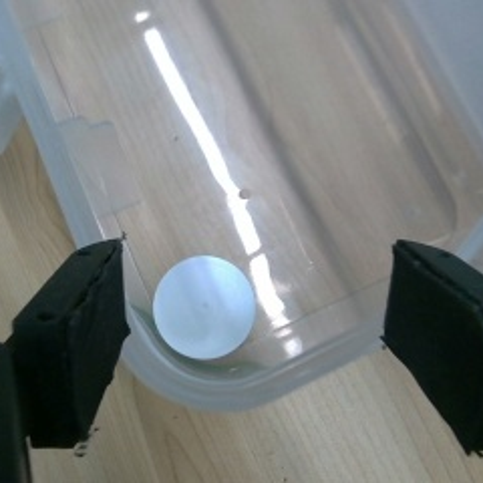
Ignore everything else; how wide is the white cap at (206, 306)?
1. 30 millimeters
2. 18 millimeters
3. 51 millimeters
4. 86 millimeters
3.
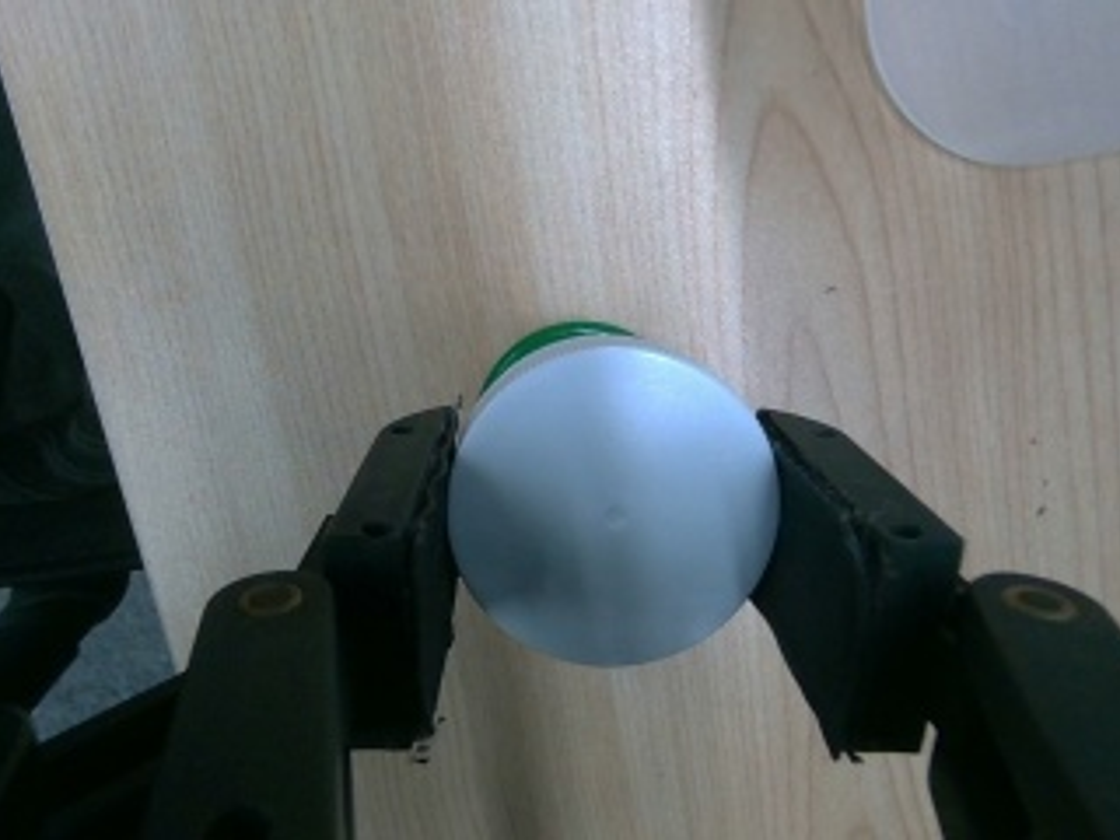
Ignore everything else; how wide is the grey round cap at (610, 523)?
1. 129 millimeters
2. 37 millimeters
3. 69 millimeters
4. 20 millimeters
2.
